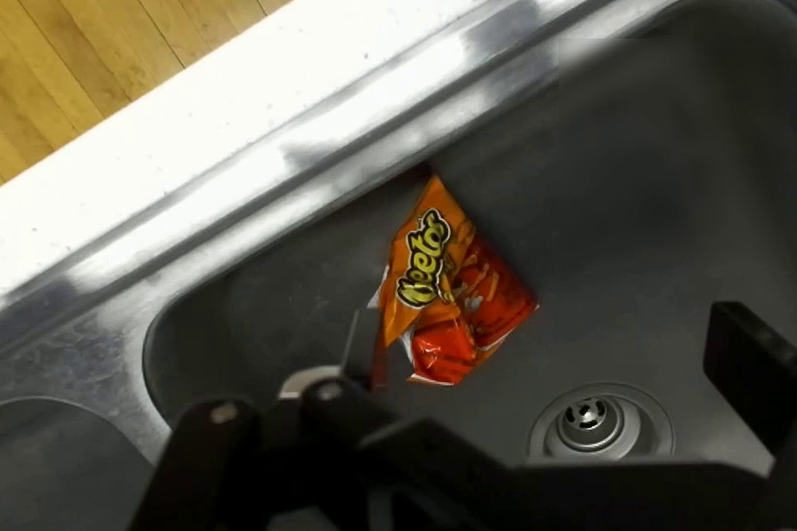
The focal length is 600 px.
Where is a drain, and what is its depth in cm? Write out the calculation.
Pixel: (604, 421)
Edges: (536, 422), (669, 422)
Size in the image = 669 - 536 = 133 px
Physical size ≈ 10.3 cm
Depth = focal length · physical size / size in the image = 600 · 10.3 / 133 = 46.5 cm
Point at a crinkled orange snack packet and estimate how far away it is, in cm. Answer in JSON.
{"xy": [458, 301], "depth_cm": 38.4}
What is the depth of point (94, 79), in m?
1.063
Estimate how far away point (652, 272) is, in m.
0.421
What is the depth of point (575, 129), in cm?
38.5
